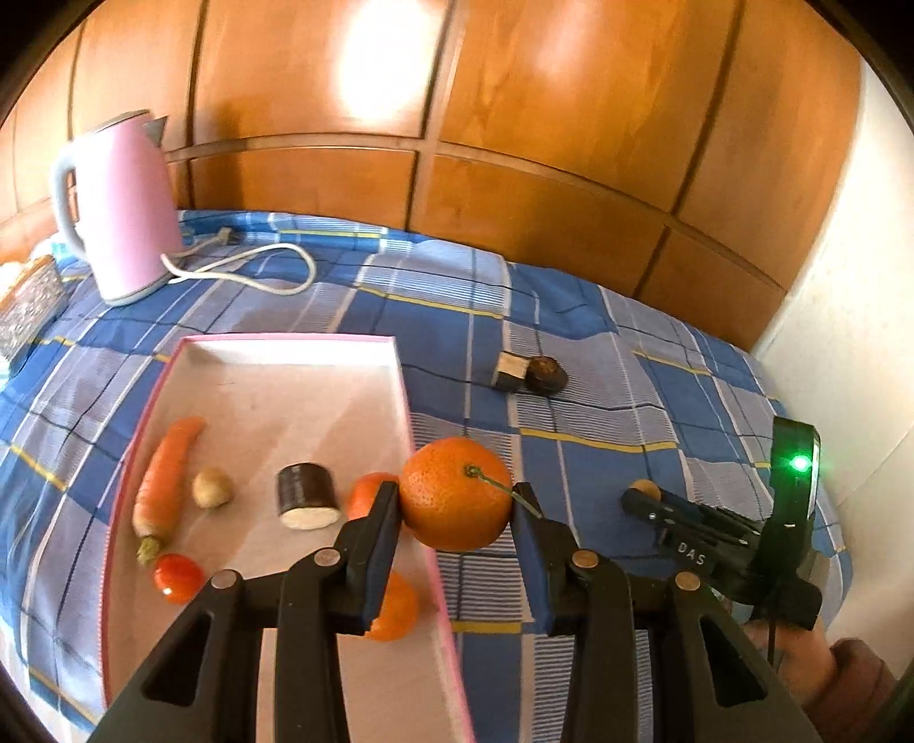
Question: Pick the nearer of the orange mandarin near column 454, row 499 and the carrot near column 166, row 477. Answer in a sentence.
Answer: Between the orange mandarin near column 454, row 499 and the carrot near column 166, row 477, the one closer to the camera is the orange mandarin.

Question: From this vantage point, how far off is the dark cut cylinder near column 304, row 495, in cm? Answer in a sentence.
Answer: From the lens, the dark cut cylinder near column 304, row 495 is about 16.6 cm away.

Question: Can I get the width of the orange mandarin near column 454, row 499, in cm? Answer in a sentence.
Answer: In reality, the orange mandarin near column 454, row 499 is 3.5 cm wide.

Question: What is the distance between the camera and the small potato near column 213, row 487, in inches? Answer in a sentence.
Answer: From the viewpoint of this photo, the small potato near column 213, row 487 is 6.4 in away.

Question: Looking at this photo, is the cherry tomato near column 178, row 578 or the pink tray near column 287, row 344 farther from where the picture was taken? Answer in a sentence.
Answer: Between the cherry tomato near column 178, row 578 and the pink tray near column 287, row 344, the greater distance from the camera belongs to the pink tray.

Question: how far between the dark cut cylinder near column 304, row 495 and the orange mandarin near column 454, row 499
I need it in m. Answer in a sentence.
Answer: The vector from the dark cut cylinder near column 304, row 495 to the orange mandarin near column 454, row 499 has a length of 0.104 m.

